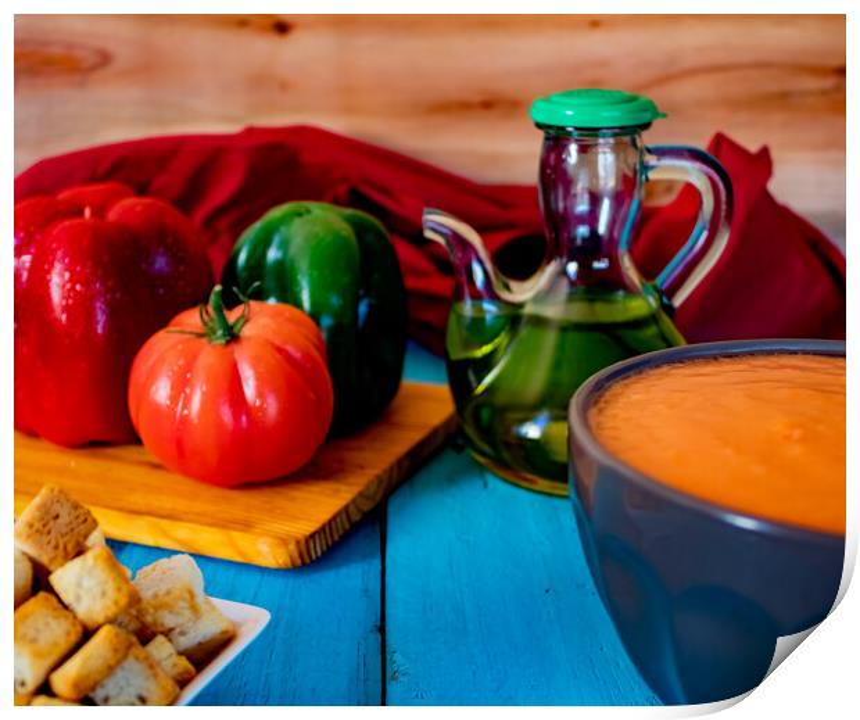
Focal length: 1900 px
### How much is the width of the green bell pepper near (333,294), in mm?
102mm wide.

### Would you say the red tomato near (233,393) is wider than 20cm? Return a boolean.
False

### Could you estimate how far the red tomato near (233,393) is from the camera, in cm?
Close to 79.5cm.

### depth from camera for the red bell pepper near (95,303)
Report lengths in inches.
Roughly 33.2in from the viewpoint.

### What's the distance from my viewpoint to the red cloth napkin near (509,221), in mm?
I'd estimate 1086mm.

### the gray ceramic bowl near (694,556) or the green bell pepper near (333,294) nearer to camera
That's the gray ceramic bowl.

